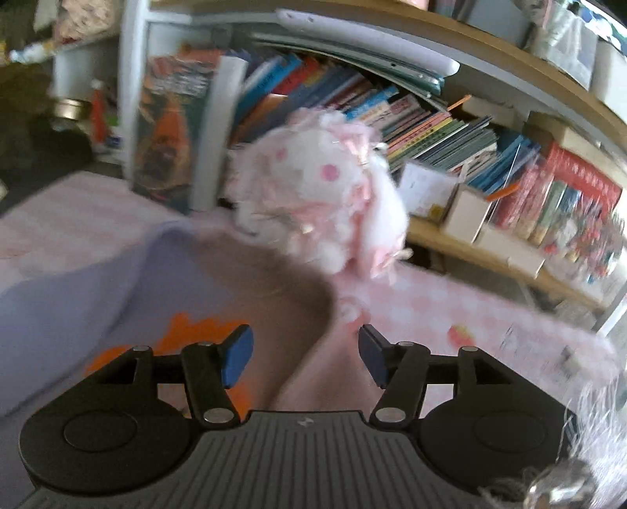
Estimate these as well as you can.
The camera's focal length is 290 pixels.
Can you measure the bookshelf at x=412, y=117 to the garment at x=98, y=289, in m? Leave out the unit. 0.451
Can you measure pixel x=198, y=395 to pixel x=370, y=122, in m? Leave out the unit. 0.410
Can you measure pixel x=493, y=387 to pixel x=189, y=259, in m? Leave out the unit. 0.306
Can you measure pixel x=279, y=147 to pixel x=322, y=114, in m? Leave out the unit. 0.061
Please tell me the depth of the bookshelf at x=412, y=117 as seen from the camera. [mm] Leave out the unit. 367
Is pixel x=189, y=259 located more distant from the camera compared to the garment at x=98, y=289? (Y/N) Y
